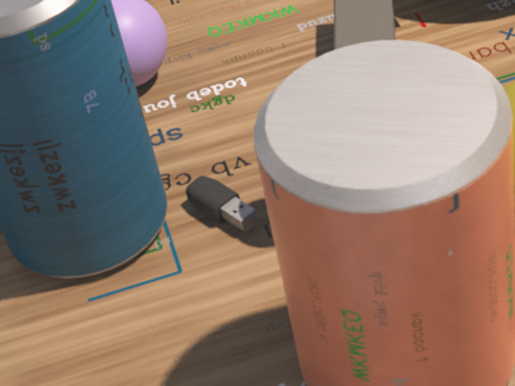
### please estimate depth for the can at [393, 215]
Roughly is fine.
33 cm

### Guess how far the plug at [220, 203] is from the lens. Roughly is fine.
48 cm

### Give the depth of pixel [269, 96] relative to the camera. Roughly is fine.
37 cm

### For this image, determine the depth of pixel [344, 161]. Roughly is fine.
34 cm

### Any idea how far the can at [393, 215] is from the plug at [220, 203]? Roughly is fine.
16 cm

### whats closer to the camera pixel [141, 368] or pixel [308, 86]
Pixel [308, 86]

